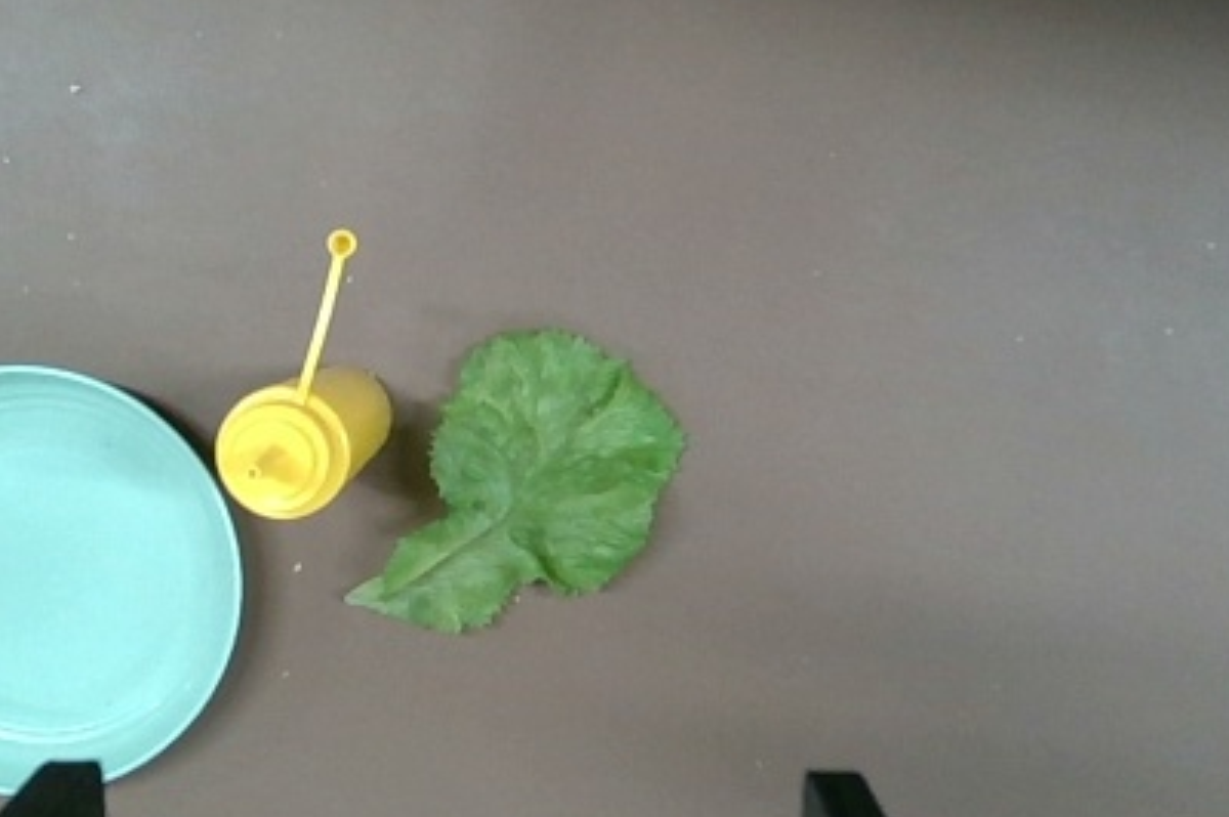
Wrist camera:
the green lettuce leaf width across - 104 millimetres
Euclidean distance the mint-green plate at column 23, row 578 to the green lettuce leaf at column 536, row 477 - 245 millimetres
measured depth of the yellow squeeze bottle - 409 millimetres
